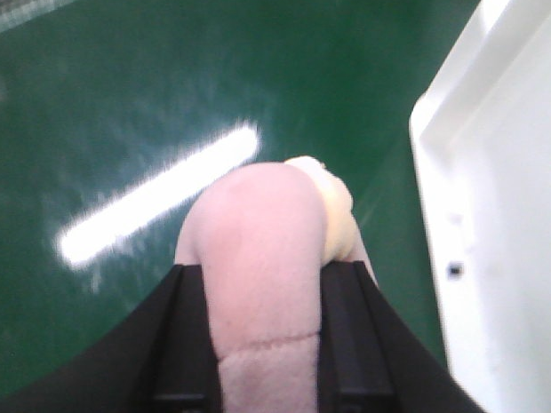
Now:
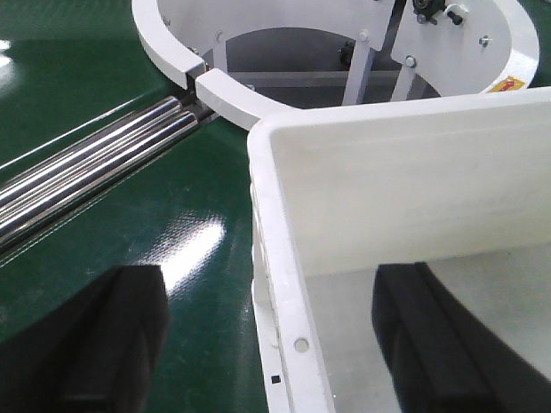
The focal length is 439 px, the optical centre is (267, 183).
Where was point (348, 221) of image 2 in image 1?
out of view
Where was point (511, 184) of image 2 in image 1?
out of view
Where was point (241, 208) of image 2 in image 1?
[390, 7]
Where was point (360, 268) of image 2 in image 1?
out of view
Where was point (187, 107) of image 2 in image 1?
out of view
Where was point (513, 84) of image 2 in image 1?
out of view
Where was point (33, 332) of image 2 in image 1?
on the gripper
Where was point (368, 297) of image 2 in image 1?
out of view
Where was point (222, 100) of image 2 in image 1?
out of view
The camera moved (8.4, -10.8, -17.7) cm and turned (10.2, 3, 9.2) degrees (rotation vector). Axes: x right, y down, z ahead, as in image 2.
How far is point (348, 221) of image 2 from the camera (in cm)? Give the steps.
In image 1: out of view, so can't triangulate
Estimated depth ≈ 38.0 cm
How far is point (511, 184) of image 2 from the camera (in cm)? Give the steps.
In image 1: out of view, so can't triangulate
Estimated depth ≈ 37.3 cm
